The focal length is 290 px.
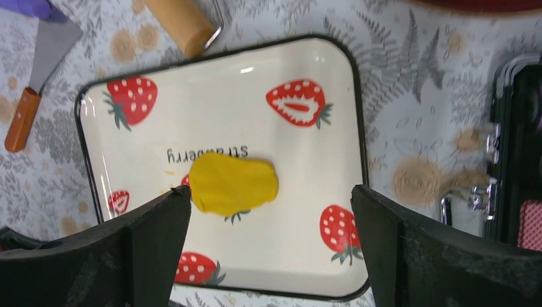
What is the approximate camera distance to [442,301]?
0.227 feet

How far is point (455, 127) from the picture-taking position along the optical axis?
0.248 meters

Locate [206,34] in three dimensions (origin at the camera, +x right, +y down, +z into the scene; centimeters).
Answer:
(-6.4, -11.9, 29.1)

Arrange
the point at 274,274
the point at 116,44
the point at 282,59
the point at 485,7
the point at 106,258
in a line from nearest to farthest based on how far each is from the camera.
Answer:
1. the point at 106,258
2. the point at 485,7
3. the point at 282,59
4. the point at 274,274
5. the point at 116,44

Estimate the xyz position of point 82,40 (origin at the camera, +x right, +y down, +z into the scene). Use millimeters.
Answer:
(-249, -149, 384)

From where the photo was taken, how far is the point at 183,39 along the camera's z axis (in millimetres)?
285

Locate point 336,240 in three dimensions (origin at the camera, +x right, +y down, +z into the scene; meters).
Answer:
(0.068, 0.091, 0.303)

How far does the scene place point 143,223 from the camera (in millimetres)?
96

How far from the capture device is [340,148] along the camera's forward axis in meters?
0.284

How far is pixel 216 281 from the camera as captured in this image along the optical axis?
0.370 meters

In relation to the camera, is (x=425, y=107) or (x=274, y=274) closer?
(x=425, y=107)

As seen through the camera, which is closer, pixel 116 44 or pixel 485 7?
pixel 485 7

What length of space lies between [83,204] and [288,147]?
1.130 feet

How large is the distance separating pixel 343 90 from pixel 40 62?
427 millimetres

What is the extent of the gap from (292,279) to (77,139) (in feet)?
1.176

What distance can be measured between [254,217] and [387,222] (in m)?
0.244

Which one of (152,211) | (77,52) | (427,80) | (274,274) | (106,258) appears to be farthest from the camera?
(77,52)

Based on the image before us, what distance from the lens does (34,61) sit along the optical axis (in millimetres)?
418

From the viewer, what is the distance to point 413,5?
0.243 metres

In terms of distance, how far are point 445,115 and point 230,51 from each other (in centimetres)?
21.6

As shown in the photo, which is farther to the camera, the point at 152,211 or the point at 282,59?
the point at 282,59

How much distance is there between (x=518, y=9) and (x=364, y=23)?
4.26 inches

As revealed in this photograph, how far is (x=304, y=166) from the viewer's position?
0.301 meters
